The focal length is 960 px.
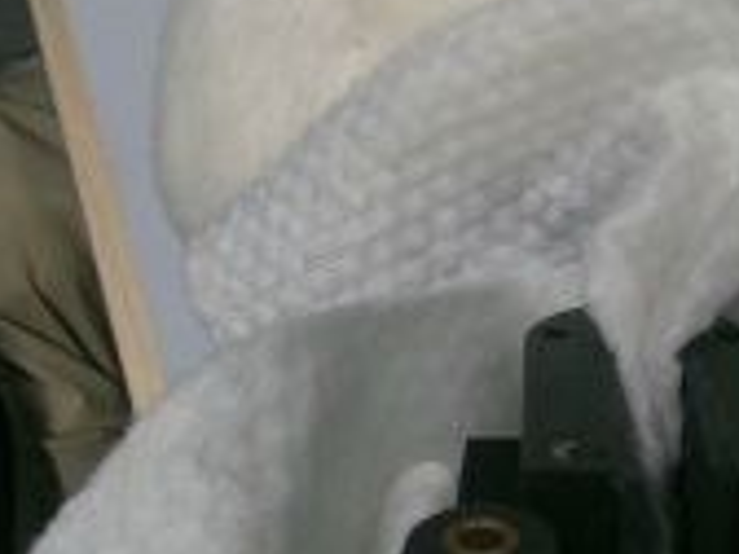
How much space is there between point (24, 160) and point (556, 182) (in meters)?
0.299

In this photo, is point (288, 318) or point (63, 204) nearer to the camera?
point (288, 318)

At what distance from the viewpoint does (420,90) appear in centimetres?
11.6

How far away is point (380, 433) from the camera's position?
115 millimetres

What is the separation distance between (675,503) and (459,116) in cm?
5.3

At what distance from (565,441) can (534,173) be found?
0.158 ft

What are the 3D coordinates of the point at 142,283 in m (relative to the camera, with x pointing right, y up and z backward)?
(-0.057, -0.002, -0.260)

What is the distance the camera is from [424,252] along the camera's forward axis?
0.119m

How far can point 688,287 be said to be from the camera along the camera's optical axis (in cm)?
10.3

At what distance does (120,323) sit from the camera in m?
0.261

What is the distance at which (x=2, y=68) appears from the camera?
43.8 cm

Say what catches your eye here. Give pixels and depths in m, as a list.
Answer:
- white waffle cloth [486, 230]: 0.120 m

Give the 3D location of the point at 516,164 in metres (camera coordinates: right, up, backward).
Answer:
(0.018, 0.014, -0.118)

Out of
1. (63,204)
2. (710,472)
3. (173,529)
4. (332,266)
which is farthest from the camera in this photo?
(63,204)

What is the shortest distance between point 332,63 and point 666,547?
3.53 inches

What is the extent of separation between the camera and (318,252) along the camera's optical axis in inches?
4.77

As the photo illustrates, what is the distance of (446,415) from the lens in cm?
11.6

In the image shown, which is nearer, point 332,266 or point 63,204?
point 332,266
